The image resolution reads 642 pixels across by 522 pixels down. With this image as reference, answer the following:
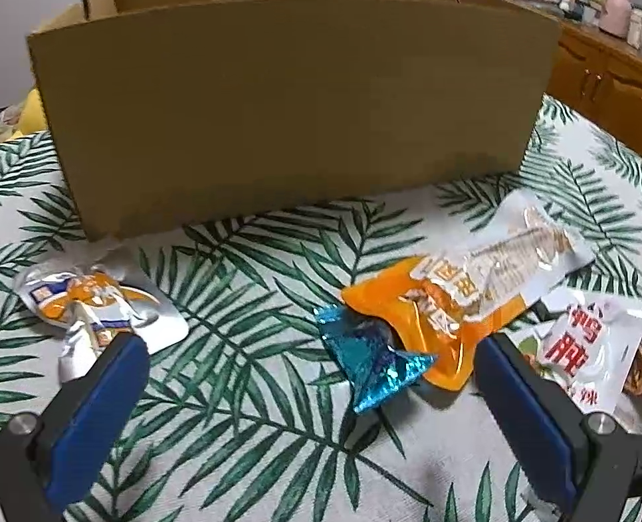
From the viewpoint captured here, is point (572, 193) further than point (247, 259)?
Yes

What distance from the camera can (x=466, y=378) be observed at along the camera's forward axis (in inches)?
6.09

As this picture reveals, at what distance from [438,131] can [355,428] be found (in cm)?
17.6

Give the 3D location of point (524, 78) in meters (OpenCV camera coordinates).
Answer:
(0.134, -0.116, 0.224)

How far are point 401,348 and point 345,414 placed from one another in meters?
0.034

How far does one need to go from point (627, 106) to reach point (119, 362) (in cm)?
156.5

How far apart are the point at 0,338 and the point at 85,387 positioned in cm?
13.1

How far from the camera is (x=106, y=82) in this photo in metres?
0.148

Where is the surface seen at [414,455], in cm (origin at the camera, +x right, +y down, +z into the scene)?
(3.5, 7.4, 14.0)

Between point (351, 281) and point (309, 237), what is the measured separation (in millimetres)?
37

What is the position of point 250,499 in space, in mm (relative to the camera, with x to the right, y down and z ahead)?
(-24, 85, 125)

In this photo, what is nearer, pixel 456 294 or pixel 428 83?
pixel 456 294

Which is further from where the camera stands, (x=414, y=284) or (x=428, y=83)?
(x=428, y=83)

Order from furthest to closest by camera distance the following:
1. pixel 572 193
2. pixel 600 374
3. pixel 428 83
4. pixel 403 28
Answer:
1. pixel 572 193
2. pixel 428 83
3. pixel 403 28
4. pixel 600 374

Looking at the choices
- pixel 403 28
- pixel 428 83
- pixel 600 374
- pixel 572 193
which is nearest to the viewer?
pixel 600 374

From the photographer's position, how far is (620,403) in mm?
149

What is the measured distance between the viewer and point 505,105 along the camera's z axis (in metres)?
0.236

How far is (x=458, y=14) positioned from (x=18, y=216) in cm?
30.1

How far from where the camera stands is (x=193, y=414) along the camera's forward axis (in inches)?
5.79

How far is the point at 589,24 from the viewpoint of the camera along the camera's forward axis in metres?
1.254

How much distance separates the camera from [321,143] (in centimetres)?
21.3

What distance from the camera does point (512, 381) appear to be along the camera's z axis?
90mm

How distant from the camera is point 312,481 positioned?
5.19 inches
